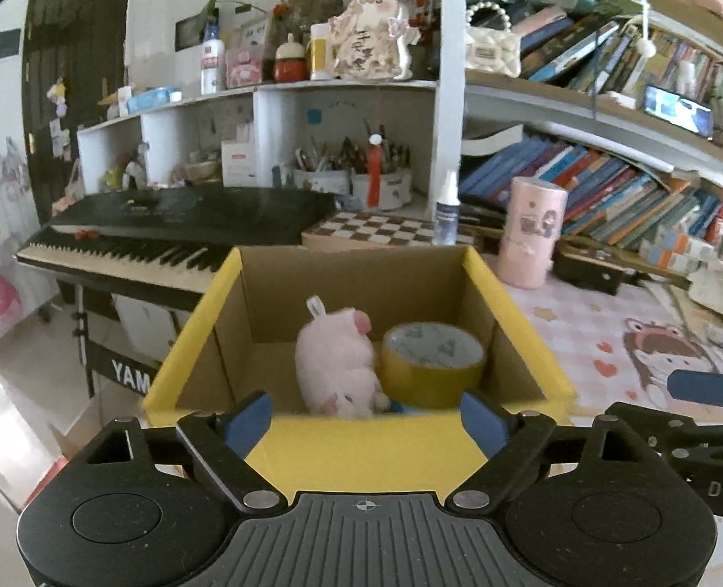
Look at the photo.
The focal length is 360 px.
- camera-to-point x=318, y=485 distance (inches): 7
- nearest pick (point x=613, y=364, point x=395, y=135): point x=613, y=364
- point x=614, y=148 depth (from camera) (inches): 20
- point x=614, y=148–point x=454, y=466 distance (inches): 25
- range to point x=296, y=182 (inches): 32
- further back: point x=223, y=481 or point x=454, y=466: point x=454, y=466
